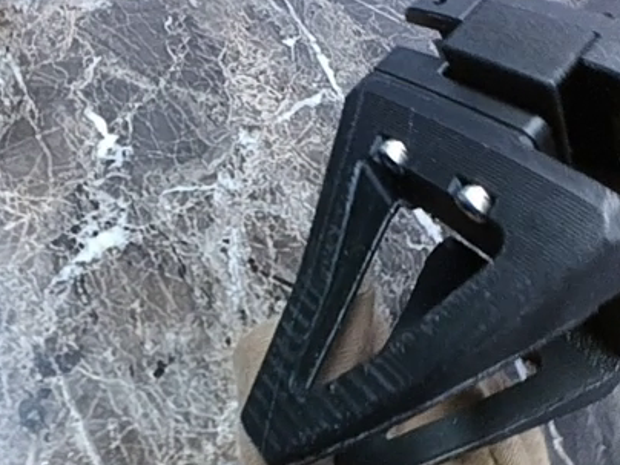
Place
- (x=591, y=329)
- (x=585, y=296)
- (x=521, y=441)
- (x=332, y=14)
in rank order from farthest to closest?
(x=332, y=14) > (x=521, y=441) > (x=591, y=329) > (x=585, y=296)

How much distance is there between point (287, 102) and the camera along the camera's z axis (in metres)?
0.226

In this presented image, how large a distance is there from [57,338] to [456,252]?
0.387ft

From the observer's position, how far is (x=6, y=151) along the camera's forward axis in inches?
6.42

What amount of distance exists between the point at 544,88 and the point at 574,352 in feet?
0.236

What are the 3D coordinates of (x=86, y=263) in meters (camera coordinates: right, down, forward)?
(-0.068, 0.009, 0.150)

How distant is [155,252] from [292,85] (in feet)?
0.368

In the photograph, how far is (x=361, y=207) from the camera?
105 mm

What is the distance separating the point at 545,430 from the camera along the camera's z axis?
0.564ft

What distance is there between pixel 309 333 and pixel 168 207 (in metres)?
0.089

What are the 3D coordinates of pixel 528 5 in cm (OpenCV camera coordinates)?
(4.2, -4.3, 8.8)

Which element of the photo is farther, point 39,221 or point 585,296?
point 39,221

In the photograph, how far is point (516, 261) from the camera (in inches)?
3.05

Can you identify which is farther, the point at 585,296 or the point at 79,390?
the point at 79,390

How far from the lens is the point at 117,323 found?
5.62 inches

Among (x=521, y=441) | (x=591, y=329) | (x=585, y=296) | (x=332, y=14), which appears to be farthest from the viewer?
(x=332, y=14)

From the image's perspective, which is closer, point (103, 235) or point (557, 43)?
point (557, 43)

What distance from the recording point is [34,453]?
0.113 meters

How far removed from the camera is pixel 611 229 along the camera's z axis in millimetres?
68

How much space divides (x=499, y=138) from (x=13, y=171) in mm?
153

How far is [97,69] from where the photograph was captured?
0.661 ft

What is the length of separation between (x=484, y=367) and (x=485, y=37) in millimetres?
59

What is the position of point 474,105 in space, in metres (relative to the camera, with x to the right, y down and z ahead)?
(0.030, -0.023, 0.090)
